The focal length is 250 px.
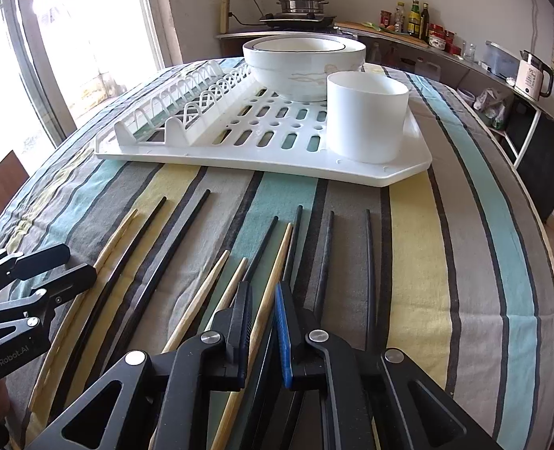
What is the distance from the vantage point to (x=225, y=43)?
1.106 meters

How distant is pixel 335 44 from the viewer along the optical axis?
10.02 inches

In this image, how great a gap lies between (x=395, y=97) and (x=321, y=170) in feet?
0.259

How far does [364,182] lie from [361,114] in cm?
5.0

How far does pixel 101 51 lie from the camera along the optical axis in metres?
1.898

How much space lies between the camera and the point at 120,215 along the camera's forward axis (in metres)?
0.180

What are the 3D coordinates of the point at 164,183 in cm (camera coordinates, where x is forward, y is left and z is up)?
(20.0, 9.9, 3.7)

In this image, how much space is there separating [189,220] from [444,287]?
184 millimetres

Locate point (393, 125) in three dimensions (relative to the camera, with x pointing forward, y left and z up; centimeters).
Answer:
(15.8, -8.8, 7.5)

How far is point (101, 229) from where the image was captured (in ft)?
0.560

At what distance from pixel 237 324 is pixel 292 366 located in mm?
27

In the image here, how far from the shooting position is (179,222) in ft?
0.560

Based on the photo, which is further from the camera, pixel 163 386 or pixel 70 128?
pixel 70 128

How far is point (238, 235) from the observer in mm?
161

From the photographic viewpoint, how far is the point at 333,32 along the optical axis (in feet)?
2.806

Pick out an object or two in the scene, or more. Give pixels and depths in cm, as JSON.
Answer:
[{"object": "white cylindrical cup", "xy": [366, 117], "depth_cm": 15.6}, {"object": "white dish rack", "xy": [382, 172], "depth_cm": 17.2}]

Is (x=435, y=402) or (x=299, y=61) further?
(x=299, y=61)

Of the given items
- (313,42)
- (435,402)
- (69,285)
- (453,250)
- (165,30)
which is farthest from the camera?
(165,30)
